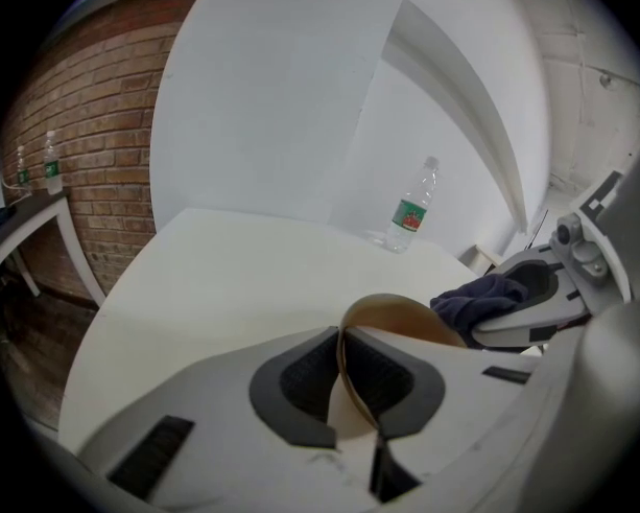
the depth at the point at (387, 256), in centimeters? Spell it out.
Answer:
Thirty-six centimetres.
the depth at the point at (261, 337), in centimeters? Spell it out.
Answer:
Fourteen centimetres.
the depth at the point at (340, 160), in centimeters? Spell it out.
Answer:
Thirty-one centimetres.
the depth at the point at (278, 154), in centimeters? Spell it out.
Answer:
Twenty-seven centimetres.
